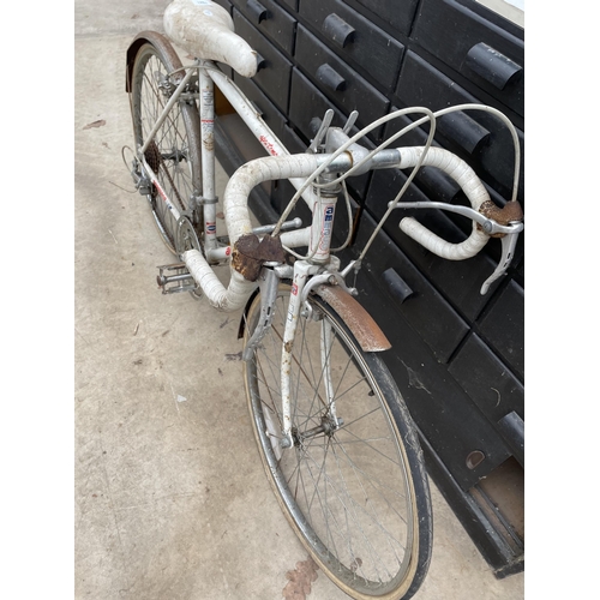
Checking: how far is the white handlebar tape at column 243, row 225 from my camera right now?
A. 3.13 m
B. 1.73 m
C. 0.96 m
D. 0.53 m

C. 0.96 m

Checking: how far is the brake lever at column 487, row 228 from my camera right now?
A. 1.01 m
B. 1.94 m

A. 1.01 m

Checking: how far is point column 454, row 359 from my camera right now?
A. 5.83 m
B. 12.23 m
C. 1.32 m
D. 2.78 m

C. 1.32 m

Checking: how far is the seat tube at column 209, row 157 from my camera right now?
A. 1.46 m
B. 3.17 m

A. 1.46 m

